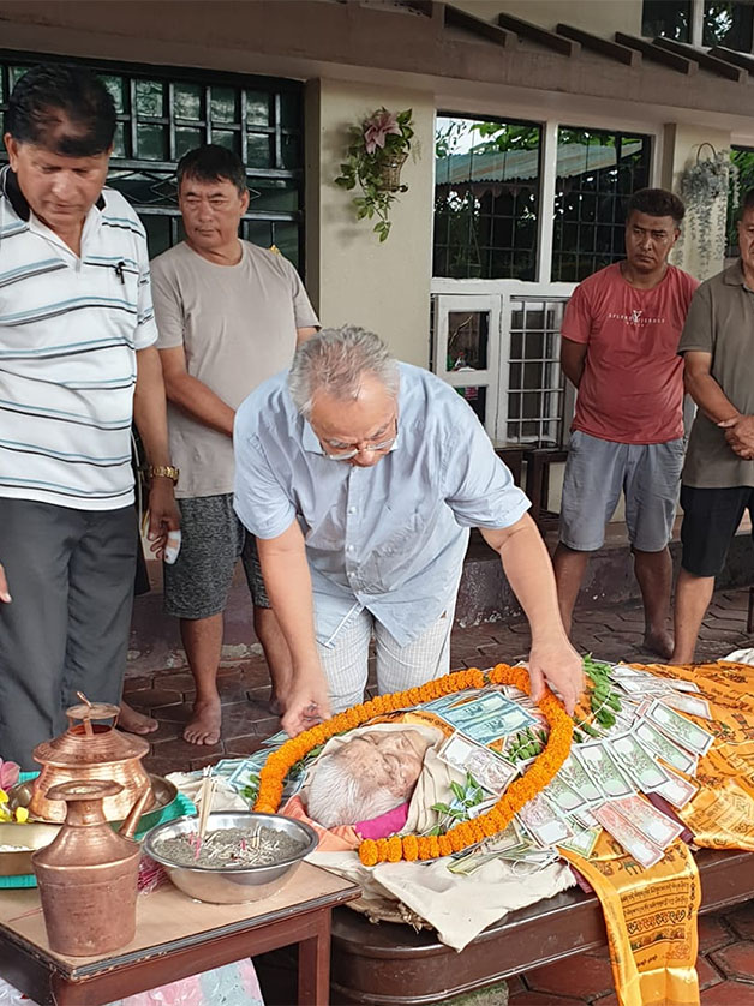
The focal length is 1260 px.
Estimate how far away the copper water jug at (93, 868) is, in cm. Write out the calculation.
Edge pixels: (86, 778), (86, 957)
Real size ≈ 26.3 cm
Size in the image = 957 − 778 = 179 px
Distance = focal length × real size ÷ size in the image = 1260 × 26.3 ÷ 179 = 185.1 cm
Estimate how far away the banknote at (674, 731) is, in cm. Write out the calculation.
Edge pixels: (646, 708), (709, 748)
Real size ≈ 18.4 cm
Size in the image = √((709 − 646)² + (748 − 708)²) = 75 px
Distance = focal length × real size ÷ size in the image = 1260 × 18.4 ÷ 75 = 309.1 cm
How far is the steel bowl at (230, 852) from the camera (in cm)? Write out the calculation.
Edge pixels: (142, 842), (318, 842)
Real size ≈ 28.4 cm
Size in the image = 318 − 142 = 176 px
Distance = focal length × real size ÷ size in the image = 1260 × 28.4 ÷ 176 = 203.3 cm
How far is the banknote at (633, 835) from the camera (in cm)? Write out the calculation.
Edge pixels: (596, 809), (657, 862)
Real size ≈ 17.5 cm
Size in the image = √((657 − 596)² + (862 − 809)²) = 81 px
Distance = focal length × real size ÷ size in the image = 1260 × 17.5 ÷ 81 = 272.2 cm
